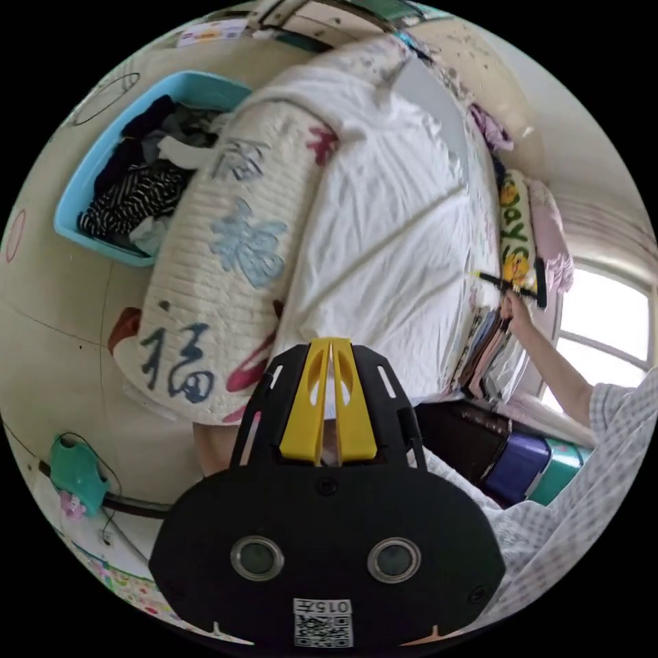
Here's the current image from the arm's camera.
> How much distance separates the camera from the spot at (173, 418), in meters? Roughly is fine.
Approximately 0.17 m.
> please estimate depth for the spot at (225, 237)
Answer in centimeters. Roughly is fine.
It's roughly 16 cm from the lens.
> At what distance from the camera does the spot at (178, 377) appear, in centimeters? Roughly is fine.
About 15 cm from the camera.
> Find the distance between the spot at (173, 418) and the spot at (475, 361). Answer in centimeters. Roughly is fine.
Approximately 90 cm.
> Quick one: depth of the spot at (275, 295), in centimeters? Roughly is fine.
Around 20 cm.
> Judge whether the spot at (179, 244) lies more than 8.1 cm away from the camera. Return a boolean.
true
